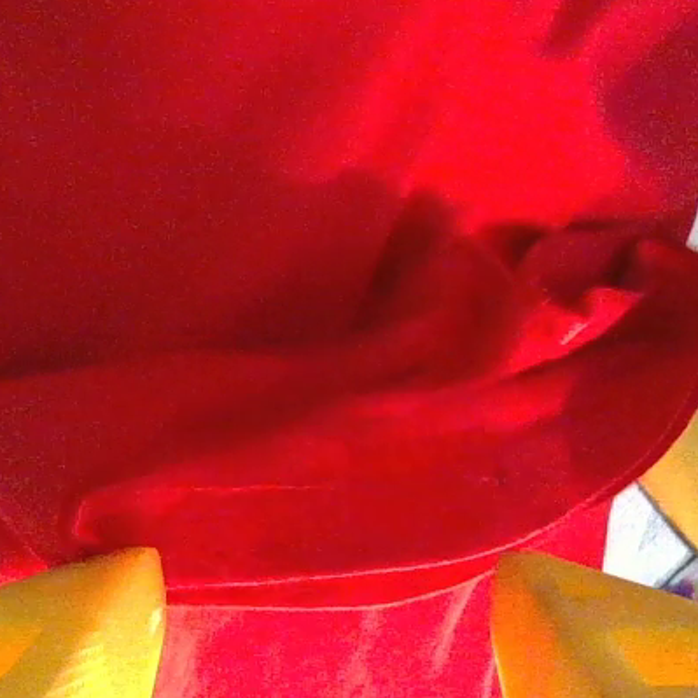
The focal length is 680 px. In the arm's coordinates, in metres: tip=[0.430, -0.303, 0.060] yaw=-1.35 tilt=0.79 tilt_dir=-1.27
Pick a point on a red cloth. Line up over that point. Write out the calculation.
Red cloth: pixel (307, 293)
Where the gripper would land: (204, 495)
Error right in the image ≈ 0.031 m
Error up in the image ≈ 0.026 m
Image right, in the arm's axes = (cos(yaw), sin(yaw)) = (cos(-1.35), sin(-1.35)) = (0.219, -0.976)
Image up, in the arm's axes = (-sin(yaw), cos(yaw)) = (0.976, 0.219)
Move = error right × image right + error up × image up = 0.031 × (0.219, -0.976) + 0.026 × (0.976, 0.219) = (0.032, -0.025) m
Target = tip + move = (0.430, -0.303) + (0.032, -0.025) = (0.462, -0.328) m
Distance to move = √(0.032² + (-0.025)²) = 0.041 m
Lined up before the move (within 0.02 m)? 0.041 ≥ 0.02, so no
